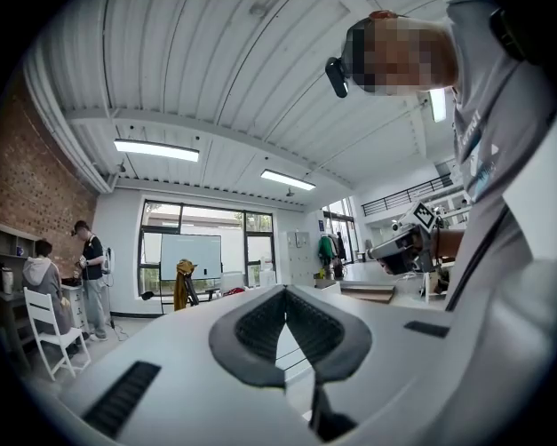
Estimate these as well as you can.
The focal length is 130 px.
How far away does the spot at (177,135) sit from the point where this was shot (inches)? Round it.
56
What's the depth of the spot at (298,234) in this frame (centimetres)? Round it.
380
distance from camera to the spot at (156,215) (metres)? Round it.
2.49
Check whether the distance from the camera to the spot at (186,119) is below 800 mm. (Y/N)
N
